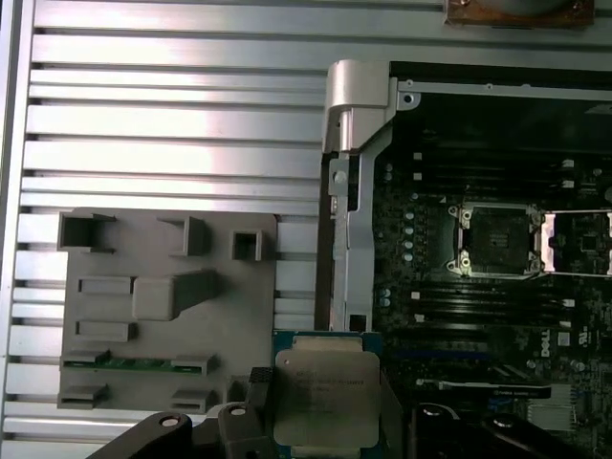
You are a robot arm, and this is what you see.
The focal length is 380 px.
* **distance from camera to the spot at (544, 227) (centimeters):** 36.8
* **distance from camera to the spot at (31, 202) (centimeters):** 40.8
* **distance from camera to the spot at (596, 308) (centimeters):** 37.3
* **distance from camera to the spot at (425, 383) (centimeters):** 31.1
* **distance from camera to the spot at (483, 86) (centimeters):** 23.5
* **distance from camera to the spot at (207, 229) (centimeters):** 39.8
